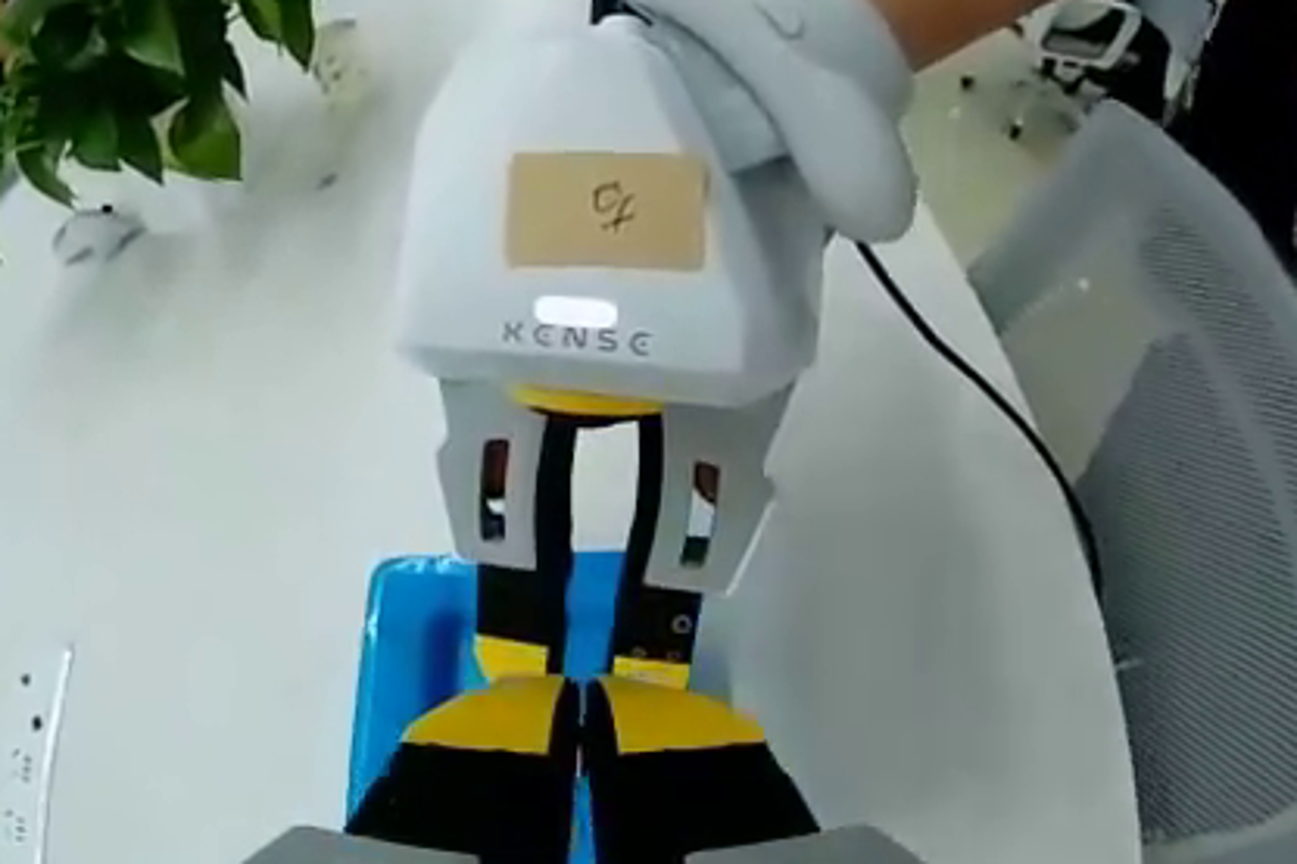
**Question:** Depth of the blue container near column 416, row 665 from the viewer? Give it in cm. Roughly is fine.
**Answer:** ~27 cm

**Question:** How far does the tan label near column 581, row 207 lie from the point of view of this shot? Give it in cm. Roughly is fine.
**Answer:** ~8 cm

**Question:** I want to know how far the tan label near column 581, row 207 is from the blue container near column 416, row 665. Give it in cm. Roughly is fine.
**Answer:** ~25 cm

